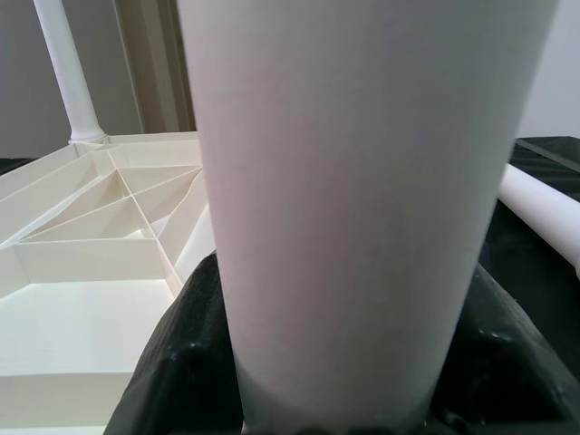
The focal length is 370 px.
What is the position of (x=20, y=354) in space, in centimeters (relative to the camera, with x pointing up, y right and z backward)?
(-6.8, -13.3, -17.7)

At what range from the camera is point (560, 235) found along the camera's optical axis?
248mm

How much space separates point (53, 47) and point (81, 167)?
181mm

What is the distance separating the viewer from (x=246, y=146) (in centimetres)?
5.0

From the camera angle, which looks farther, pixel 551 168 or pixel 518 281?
pixel 551 168

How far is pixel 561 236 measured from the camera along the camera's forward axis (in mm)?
248

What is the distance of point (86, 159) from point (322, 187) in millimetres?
456

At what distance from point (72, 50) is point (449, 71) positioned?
564mm

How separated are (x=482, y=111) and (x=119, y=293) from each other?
0.23m

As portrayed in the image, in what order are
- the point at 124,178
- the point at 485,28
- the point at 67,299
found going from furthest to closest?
the point at 124,178 → the point at 67,299 → the point at 485,28

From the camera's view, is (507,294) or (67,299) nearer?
(507,294)

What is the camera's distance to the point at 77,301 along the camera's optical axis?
0.22 meters

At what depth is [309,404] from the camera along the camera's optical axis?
0.06m

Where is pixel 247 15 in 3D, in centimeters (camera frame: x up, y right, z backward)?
(2.3, -0.5, -4.1)

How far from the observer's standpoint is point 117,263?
24.2 centimetres

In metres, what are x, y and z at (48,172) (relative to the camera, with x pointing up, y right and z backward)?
(0.048, -0.268, -0.397)

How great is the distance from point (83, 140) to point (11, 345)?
1.272ft

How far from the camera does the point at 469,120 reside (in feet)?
0.15

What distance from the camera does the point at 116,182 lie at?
38.4cm

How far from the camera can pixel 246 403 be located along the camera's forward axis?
62mm

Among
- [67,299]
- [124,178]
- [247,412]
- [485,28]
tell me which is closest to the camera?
[485,28]
